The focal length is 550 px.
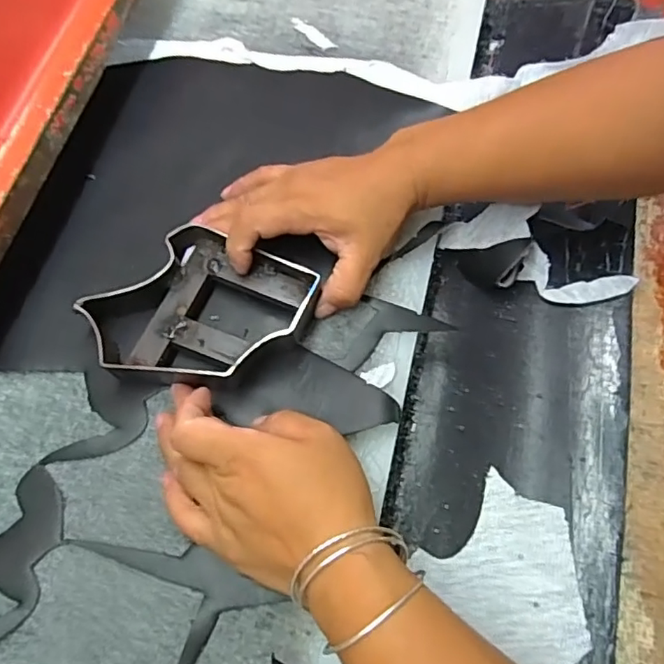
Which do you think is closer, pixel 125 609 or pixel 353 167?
pixel 125 609

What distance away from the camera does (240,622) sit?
314 mm

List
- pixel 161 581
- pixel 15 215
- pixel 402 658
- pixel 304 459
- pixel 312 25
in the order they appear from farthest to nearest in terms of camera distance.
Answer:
1. pixel 312 25
2. pixel 15 215
3. pixel 161 581
4. pixel 304 459
5. pixel 402 658

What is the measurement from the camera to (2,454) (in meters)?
0.356

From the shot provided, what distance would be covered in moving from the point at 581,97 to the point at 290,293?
21.9 centimetres

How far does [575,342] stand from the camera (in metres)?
0.394

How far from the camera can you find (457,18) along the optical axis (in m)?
0.511

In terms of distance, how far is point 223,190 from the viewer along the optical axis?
1.392 ft

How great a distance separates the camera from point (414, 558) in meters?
0.350

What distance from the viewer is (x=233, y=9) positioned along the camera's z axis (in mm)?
526

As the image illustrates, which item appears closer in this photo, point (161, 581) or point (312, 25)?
point (161, 581)

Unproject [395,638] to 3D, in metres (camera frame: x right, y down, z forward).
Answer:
(0.028, 0.136, 0.246)

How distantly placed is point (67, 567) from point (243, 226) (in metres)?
0.231

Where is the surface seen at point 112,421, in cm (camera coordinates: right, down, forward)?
(-14.4, 5.9, 36.1)

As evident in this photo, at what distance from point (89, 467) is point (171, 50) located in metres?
0.370

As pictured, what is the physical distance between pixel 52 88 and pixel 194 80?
12.9cm

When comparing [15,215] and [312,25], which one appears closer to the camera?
[15,215]

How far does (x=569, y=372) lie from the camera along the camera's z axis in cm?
38.7

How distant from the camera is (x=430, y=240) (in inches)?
15.89

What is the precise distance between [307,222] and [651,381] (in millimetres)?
258

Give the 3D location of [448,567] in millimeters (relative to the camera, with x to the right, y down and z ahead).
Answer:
(73, 148, 348)

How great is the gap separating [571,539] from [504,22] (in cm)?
47.7

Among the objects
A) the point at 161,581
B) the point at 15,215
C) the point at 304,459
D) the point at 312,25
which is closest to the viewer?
the point at 304,459
